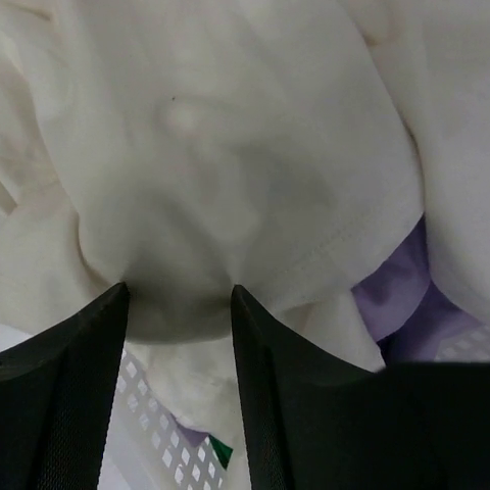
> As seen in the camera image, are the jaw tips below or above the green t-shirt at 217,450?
above
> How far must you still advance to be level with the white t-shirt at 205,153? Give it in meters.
about 0.029 m
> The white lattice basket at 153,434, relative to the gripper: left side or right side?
left
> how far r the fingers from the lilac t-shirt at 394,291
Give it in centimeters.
about 10.3 cm
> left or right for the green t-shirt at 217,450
right
